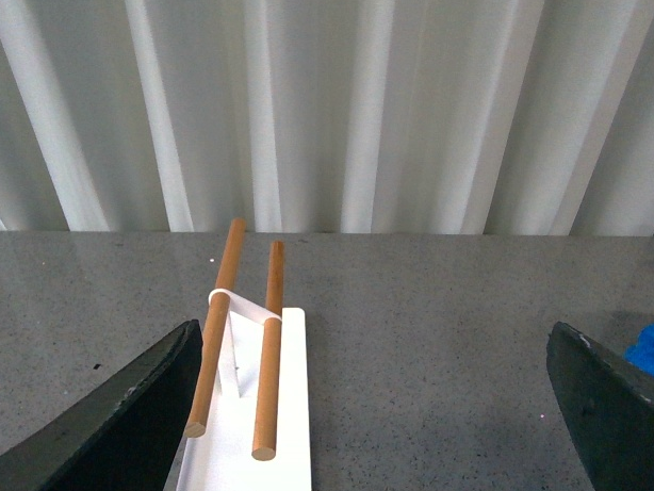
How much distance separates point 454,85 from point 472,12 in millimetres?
93

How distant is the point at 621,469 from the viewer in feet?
0.253

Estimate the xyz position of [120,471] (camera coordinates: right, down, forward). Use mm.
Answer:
(-34, 37, 69)

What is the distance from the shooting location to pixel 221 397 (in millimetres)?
411

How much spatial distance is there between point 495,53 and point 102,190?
23.55 inches

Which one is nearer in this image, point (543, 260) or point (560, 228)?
point (543, 260)

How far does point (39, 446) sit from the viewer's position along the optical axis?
0.062 metres

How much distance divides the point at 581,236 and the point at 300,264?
484 mm

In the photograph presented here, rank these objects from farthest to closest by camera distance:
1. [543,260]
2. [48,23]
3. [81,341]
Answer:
[543,260], [48,23], [81,341]

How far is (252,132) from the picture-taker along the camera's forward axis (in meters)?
0.596

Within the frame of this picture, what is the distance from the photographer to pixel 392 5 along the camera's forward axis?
0.503 metres

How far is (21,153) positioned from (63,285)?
0.242m

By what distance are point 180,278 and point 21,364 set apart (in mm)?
201

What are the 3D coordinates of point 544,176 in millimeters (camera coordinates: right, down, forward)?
(343, -109, 663)

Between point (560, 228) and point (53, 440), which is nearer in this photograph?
point (53, 440)

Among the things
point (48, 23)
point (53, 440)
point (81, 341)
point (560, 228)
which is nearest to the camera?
point (53, 440)

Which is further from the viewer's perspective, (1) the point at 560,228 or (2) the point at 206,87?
(1) the point at 560,228

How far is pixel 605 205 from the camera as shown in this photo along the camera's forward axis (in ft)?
2.361

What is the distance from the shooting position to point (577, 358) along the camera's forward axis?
3.46 inches

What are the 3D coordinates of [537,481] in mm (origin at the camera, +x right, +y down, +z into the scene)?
(177, 199, 350)

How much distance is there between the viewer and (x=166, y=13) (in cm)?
51.2

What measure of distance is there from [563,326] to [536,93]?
0.616 meters

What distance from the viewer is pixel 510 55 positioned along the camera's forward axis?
546 millimetres
